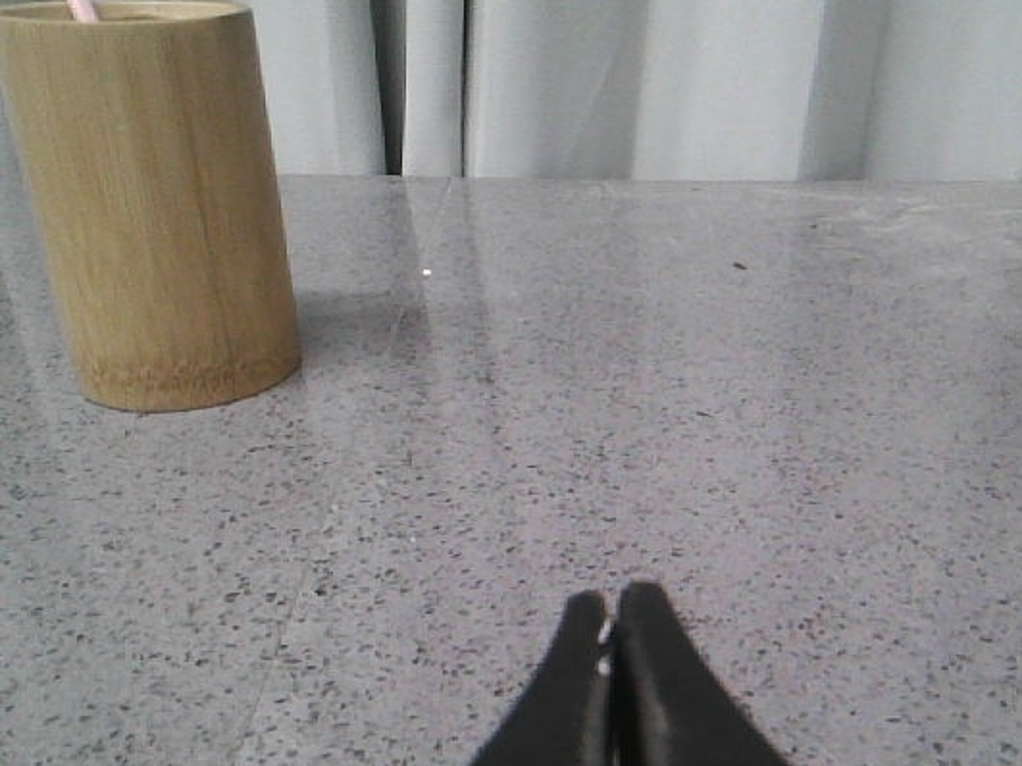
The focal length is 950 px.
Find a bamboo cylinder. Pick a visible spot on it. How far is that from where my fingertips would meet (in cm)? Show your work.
Where the fingertips would meet: at (634, 661), depth ≈ 11.7 cm
Bamboo cylinder: at (139, 120), depth ≈ 28.6 cm
Ahead = object depth - fingertip depth = 28.6 - 11.7 = 16.9 cm
Right of the fingertips ≈ -14.4 cm
Down from the fingertips ≈ -11.6 cm
Distance = √(ahead² + right² + down²) = √(16.9² + (-14.4)² + (-11.6)²) = 25.1 cm
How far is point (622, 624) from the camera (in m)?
0.101
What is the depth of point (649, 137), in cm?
69.2
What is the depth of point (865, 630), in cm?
24.1
